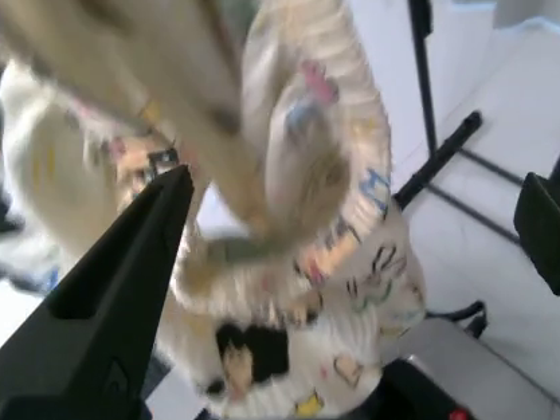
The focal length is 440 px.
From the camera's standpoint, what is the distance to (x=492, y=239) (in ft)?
3.384

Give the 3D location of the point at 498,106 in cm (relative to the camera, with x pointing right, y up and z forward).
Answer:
(64.7, 30.7, 121.0)

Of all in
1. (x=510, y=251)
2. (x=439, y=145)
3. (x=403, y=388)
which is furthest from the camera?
(x=439, y=145)

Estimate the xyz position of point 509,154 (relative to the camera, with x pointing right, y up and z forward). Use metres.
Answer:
(0.631, 0.152, 1.125)

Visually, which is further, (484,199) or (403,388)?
(484,199)

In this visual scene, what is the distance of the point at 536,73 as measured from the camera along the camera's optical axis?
1211mm

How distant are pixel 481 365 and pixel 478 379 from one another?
0.022 m

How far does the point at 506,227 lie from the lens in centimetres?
102.8

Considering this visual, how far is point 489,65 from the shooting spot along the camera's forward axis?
1289 millimetres

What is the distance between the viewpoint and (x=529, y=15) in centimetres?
126.4

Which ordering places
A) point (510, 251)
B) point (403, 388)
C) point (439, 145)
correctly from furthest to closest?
1. point (439, 145)
2. point (510, 251)
3. point (403, 388)

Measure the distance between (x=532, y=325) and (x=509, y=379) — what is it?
32.4 cm

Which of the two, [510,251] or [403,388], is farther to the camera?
[510,251]

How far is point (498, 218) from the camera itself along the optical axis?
3.442 feet

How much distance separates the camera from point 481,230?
105.2cm

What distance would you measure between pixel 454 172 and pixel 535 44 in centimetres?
52.8

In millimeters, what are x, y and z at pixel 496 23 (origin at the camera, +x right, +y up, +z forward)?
(705, 611, 1323)

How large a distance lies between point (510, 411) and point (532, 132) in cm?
80.5

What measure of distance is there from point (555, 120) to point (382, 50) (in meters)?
0.625

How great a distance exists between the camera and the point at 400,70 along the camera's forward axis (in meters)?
1.404

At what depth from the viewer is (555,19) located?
1220mm

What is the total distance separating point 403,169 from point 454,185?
0.506 ft
